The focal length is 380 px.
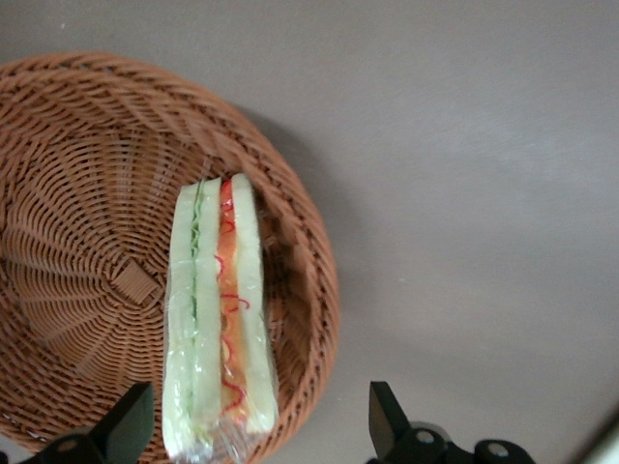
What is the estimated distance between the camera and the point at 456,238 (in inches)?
10.02

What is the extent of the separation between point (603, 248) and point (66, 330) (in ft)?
1.270

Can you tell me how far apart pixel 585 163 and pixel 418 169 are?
10.4 centimetres

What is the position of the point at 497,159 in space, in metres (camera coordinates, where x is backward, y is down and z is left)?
(-0.239, -0.050, -0.119)

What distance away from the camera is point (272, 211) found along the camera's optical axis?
220 mm

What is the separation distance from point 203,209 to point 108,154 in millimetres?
86

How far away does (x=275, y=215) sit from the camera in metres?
0.218

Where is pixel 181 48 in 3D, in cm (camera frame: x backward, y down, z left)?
(-23.8, -12.0, 8.4)

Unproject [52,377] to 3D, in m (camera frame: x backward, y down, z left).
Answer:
(-0.290, 0.109, 0.202)

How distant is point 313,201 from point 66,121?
0.549 feet

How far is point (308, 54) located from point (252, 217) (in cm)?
10.9

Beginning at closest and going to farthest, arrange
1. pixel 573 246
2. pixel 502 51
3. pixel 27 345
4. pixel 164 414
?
pixel 164 414 → pixel 502 51 → pixel 573 246 → pixel 27 345

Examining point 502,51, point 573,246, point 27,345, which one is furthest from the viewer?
point 27,345

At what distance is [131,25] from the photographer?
9.35 inches

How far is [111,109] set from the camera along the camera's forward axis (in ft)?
0.749

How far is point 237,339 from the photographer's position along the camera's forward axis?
18.4 centimetres

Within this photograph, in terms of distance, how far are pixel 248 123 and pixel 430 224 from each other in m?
0.138

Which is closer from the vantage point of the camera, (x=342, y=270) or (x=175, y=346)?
(x=175, y=346)

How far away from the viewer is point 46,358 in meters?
0.291

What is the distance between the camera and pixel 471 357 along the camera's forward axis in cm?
27.6

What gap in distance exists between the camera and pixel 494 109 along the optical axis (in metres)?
0.232

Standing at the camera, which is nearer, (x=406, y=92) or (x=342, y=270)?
(x=406, y=92)
